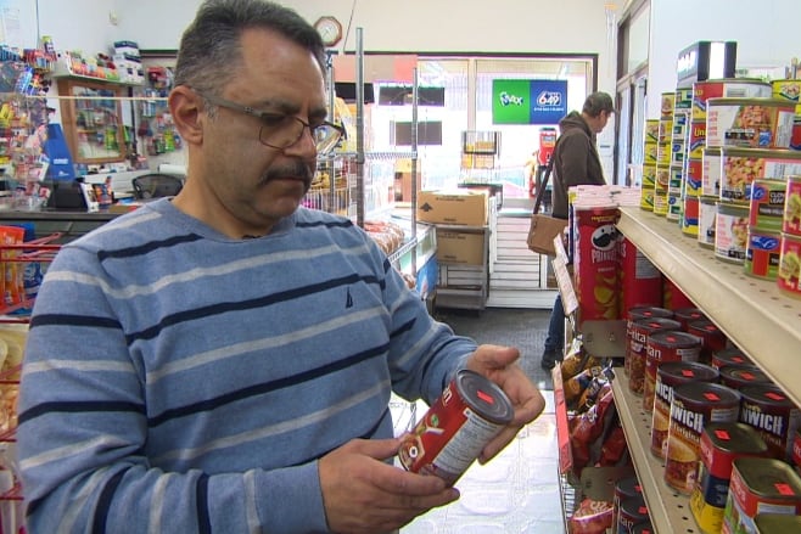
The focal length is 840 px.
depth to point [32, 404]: 28.2 inches
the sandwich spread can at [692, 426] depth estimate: 36.0 inches
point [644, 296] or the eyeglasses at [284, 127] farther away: point [644, 296]
